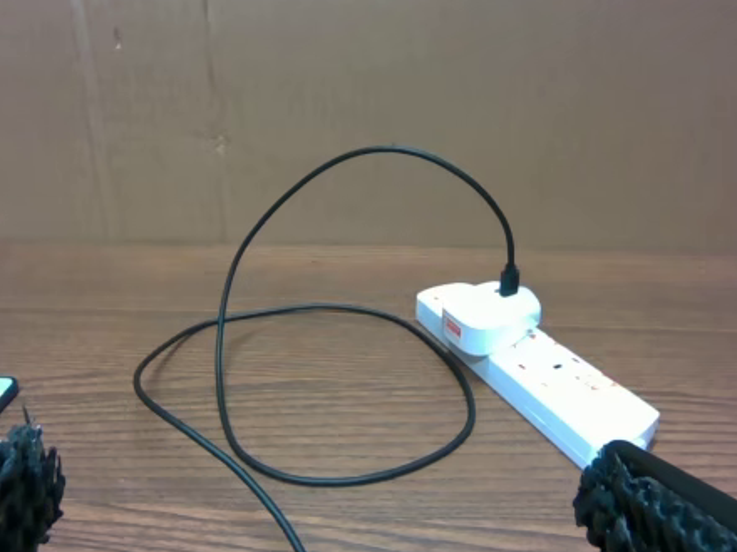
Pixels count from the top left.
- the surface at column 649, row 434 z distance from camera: 34 centimeters.
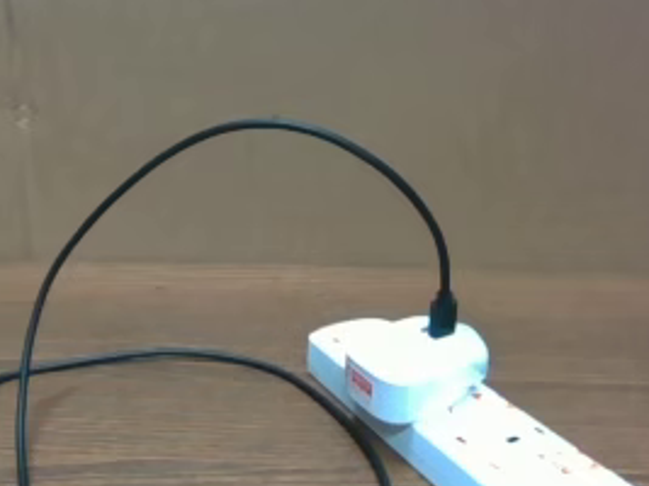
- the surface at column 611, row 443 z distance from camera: 44 centimeters.
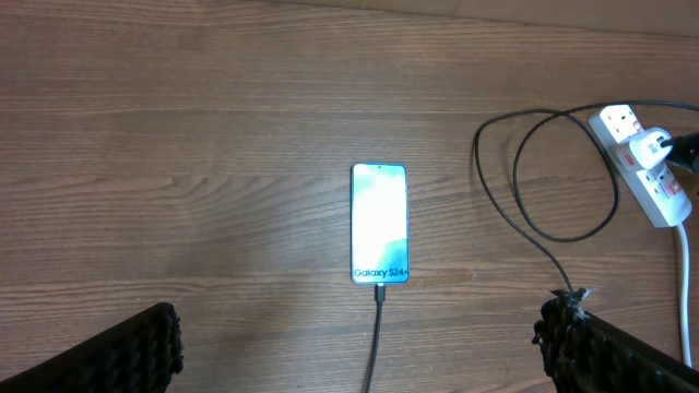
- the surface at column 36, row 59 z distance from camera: 44 centimeters.
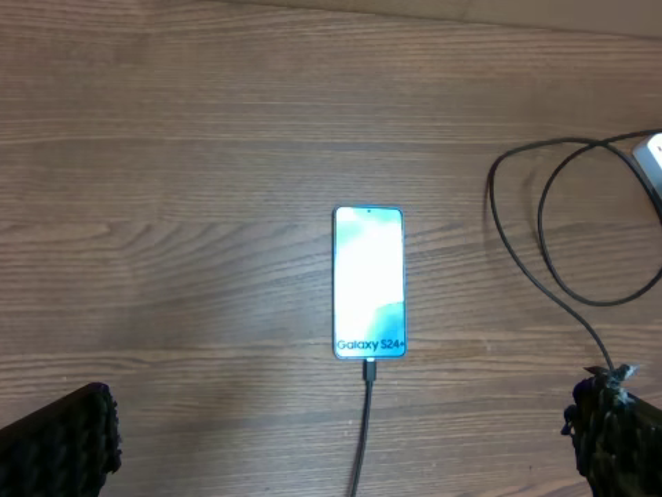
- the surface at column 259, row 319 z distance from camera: 45 centimeters.
